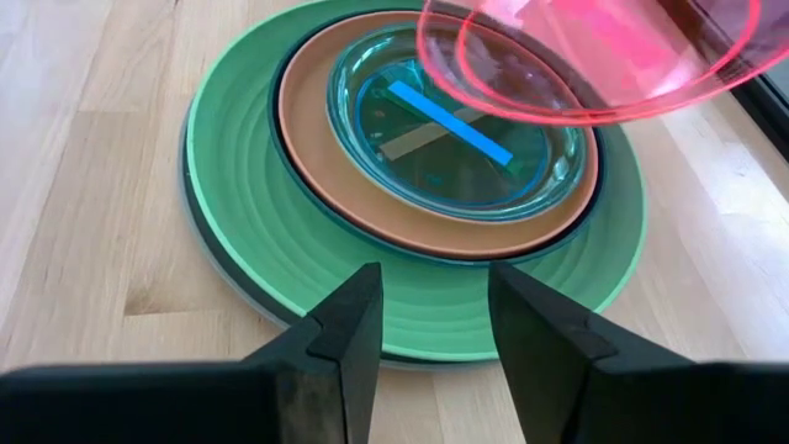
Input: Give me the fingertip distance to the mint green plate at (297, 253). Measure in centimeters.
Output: 10.1cm
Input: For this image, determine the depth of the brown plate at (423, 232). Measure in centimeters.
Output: 19.0cm
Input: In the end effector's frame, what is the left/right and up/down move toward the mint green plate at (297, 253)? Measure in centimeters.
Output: 5.7cm left and 2.6cm down
